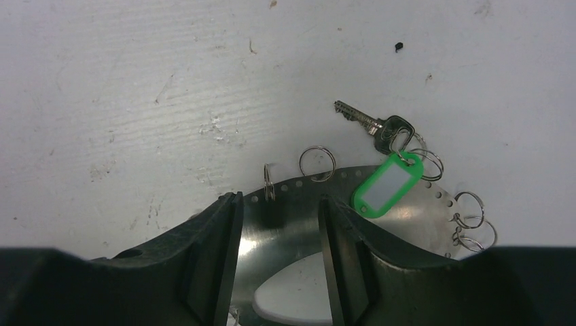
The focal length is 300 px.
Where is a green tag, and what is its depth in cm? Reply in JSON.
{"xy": [397, 176], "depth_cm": 17.8}
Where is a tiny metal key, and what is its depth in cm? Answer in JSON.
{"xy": [382, 129], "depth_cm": 18.3}
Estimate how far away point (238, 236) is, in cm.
15.1
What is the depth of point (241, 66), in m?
0.178
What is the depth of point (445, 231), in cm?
19.3
